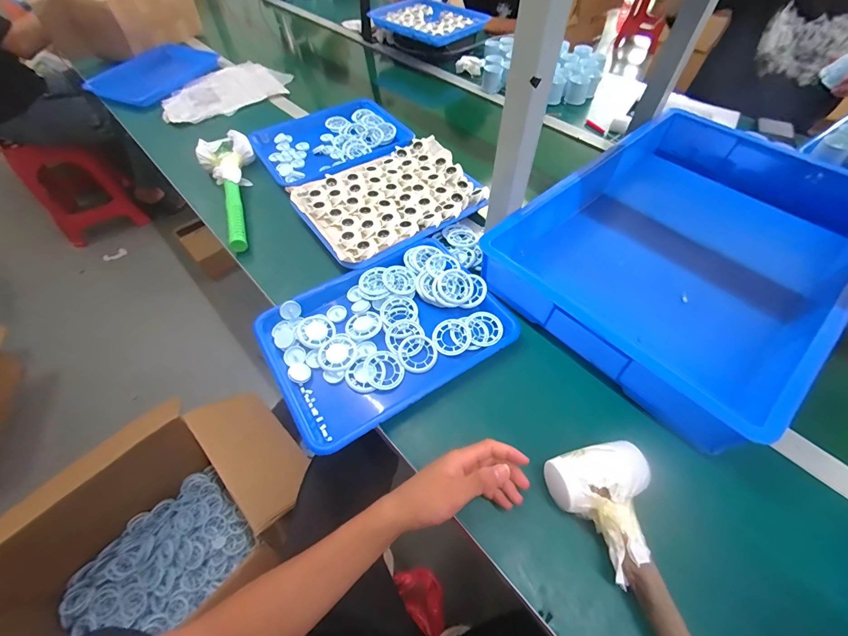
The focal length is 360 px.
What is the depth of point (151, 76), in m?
1.064
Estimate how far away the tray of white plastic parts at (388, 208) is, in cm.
71.1
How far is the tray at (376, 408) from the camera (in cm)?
55.0
